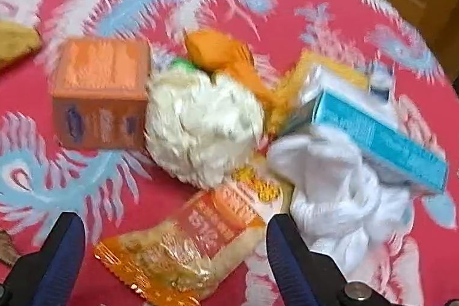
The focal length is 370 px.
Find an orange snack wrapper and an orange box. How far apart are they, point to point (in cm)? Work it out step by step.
Orange snack wrapper: at (183, 250), depth ≈ 15.2 cm
Orange box: at (101, 95), depth ≈ 16.8 cm
Difference in the image plane ≈ 7.7 cm
Depth difference = 16.8 - 15.2 = 1.6 cm
Distance = √(difference in the image plane² + depth difference²) = √(7.7² + 1.6²) = 7.9 cm
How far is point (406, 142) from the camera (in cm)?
16.1
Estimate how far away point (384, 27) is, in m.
0.347
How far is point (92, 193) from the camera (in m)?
0.184
